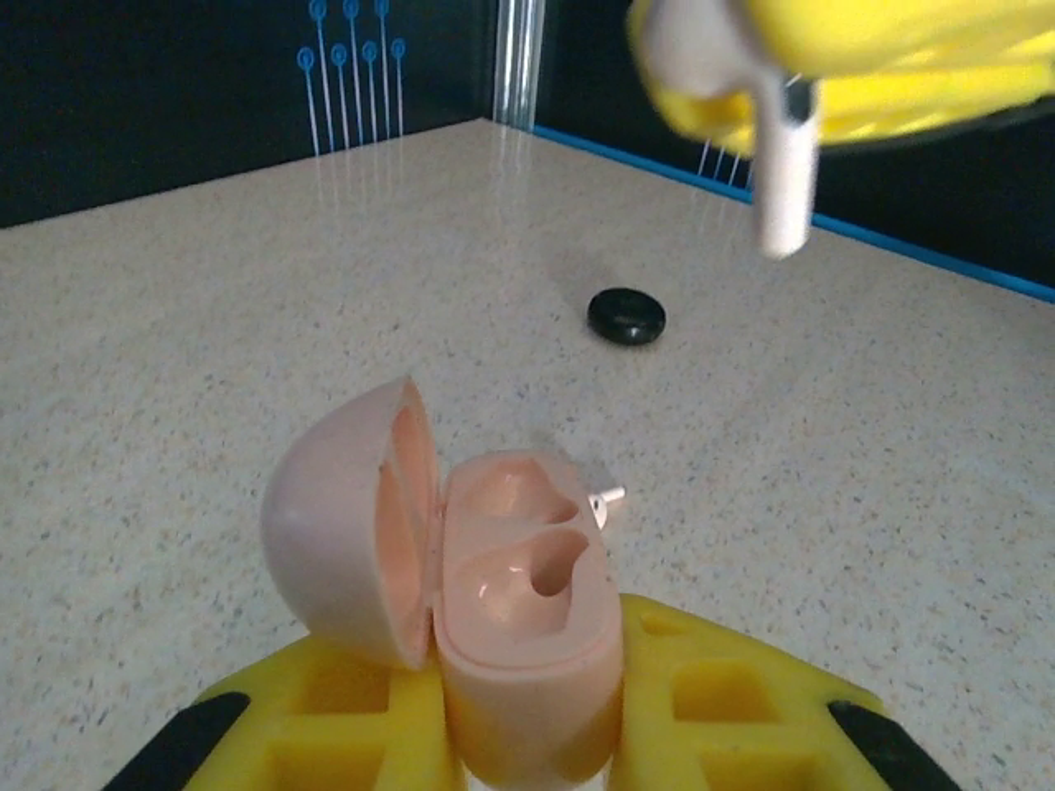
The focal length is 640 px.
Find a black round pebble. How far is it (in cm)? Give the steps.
Position in the image: (627, 317)
Edge pixels: (589, 304), (664, 329)
Apparent size = √((664 − 589)² + (329 − 304)²) = 79 px
Actual size ≈ 4.9 cm
Depth = focal length × actual size / apparent size = 640 × 4.9 / 79 = 39.7 cm
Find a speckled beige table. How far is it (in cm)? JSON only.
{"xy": [198, 330], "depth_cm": 37.1}
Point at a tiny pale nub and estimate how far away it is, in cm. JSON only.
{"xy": [605, 495], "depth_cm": 28.8}
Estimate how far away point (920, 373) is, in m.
0.403
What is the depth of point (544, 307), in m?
0.427
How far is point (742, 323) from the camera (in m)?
0.434
